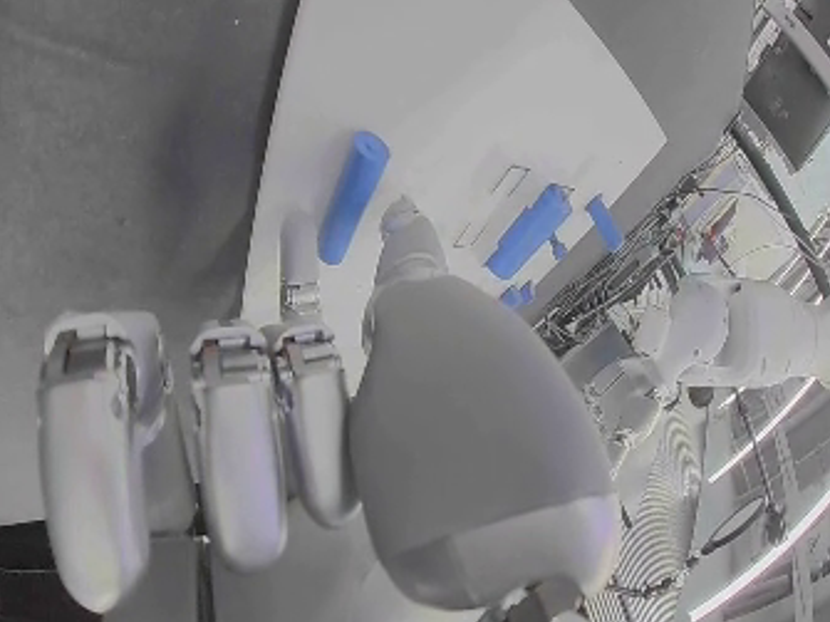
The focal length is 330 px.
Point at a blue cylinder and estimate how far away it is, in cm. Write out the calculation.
Pixel: (367, 159)
Edges: (328, 263), (375, 136)
Size in the image = sqrt((375 - 328)^2 + (263 - 136)^2) = 135 px
Physical size: about 5.1 cm
Distance = focal length * physical size / size in the image = 330 * 5.1 / 135 = 12.5 cm
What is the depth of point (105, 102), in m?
0.072
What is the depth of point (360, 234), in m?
0.165
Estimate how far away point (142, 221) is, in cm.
10.8
